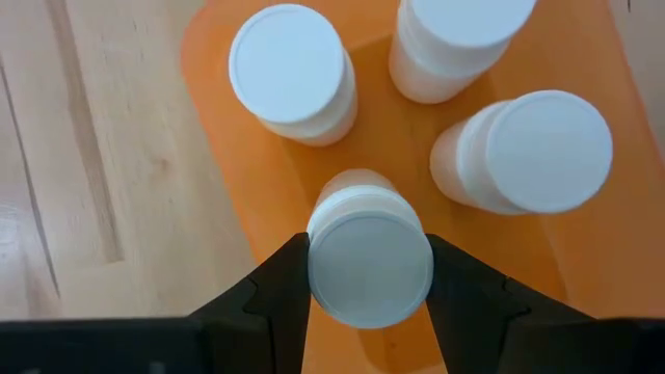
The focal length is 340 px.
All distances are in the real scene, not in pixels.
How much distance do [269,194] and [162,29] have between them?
0.11 meters

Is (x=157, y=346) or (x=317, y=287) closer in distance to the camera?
(x=157, y=346)

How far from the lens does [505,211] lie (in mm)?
111

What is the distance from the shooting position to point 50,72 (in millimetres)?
187

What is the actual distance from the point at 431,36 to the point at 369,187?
0.05 meters

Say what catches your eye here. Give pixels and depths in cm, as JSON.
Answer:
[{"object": "upright bottle", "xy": [370, 260], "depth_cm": 9.3}, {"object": "orange basket", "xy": [582, 249], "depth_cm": 16.9}]

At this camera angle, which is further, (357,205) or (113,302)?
(113,302)

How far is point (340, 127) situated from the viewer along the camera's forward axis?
141 mm

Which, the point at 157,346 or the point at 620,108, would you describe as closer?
the point at 157,346

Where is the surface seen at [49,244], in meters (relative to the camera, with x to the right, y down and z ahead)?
(-0.166, 0.031, 0.193)

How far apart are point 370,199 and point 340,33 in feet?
0.37

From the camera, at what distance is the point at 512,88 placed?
16.8 cm

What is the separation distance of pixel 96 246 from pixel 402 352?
182mm

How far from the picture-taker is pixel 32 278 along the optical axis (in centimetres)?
19.5

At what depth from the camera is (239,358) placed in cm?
4.7

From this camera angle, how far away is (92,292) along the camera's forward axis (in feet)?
0.63

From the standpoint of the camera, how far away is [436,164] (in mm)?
155

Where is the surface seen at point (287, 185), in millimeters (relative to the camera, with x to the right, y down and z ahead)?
(-26, -3, 180)
